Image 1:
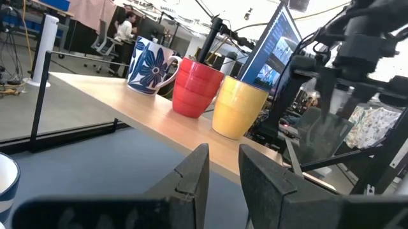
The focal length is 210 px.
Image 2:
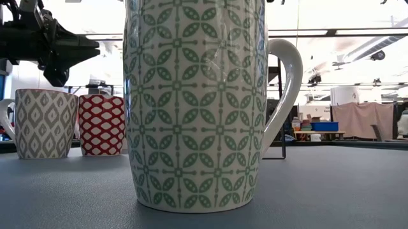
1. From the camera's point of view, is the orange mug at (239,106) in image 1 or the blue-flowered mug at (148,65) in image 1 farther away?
The blue-flowered mug.
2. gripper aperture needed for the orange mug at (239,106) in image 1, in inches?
3.2 inches.
